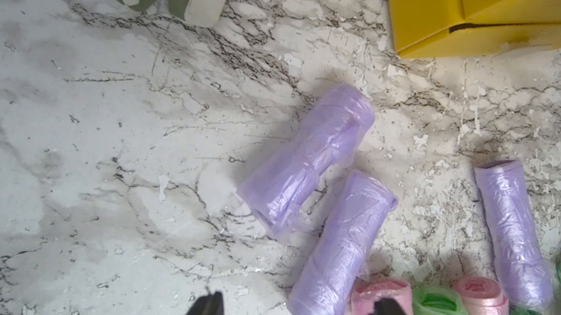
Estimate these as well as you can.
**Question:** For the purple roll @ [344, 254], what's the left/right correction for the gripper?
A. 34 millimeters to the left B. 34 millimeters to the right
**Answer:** B

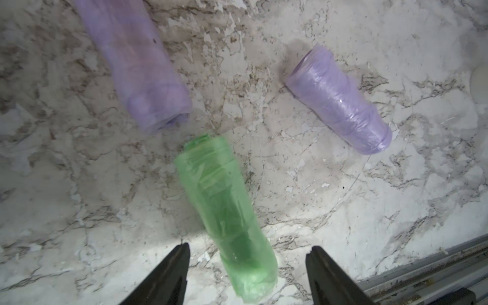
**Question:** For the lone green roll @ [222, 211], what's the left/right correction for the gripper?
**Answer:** 16 millimeters to the left

